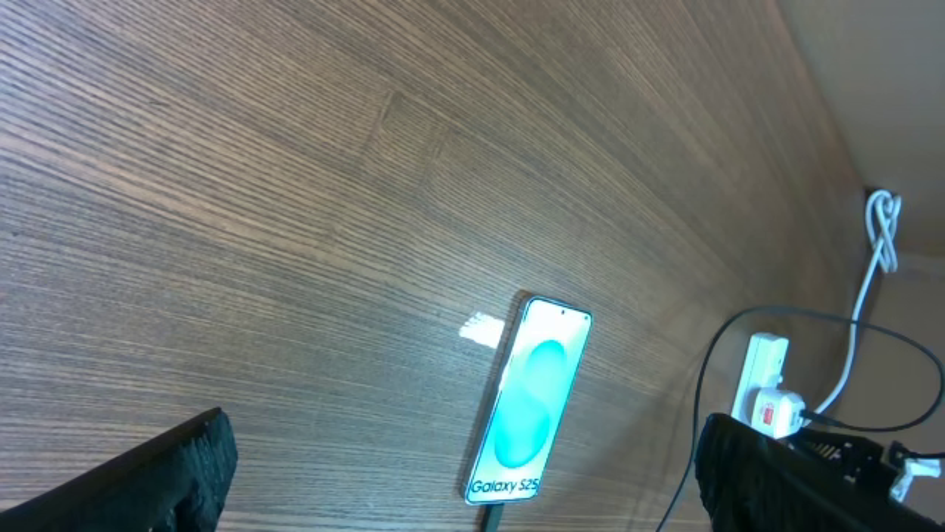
| the phone at column 552, row 327 real-world length (cm) | 14.7 |
| lens-to-phone at column 552, row 327 distance (cm) | 33.1 |
| depth to the socket at column 765, row 355 (cm) | 55.3 |
